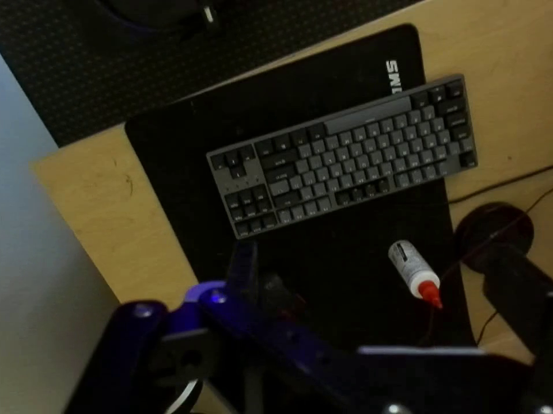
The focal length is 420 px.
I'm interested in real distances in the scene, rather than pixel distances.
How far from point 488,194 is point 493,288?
55.4cm

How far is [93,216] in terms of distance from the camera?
0.63m

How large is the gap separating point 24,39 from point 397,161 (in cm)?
122.3

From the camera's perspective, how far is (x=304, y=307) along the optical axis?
692 mm

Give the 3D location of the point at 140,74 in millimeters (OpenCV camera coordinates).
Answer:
(-418, -411, 1330)

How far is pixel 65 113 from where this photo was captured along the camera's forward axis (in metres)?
1.36

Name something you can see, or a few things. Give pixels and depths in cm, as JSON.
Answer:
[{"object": "space bar", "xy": [367, 116], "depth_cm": 56.3}, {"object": "arrow keys", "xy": [233, 158], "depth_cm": 57.8}, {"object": "back corner key", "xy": [468, 160], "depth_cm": 58.5}]

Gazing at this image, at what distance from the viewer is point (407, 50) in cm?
55.7

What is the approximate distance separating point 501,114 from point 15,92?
4.249ft

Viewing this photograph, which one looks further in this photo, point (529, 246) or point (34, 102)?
point (34, 102)

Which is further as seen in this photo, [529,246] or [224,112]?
[529,246]

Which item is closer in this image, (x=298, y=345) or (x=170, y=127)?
(x=298, y=345)

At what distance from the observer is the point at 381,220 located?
25.56 inches

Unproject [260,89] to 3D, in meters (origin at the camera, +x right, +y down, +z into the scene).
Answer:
(-0.021, -0.159, 0.572)

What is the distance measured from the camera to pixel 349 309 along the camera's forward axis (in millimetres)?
708

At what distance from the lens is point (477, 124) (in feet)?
1.97

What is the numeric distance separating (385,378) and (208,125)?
0.54 m

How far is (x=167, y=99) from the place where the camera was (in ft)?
4.45
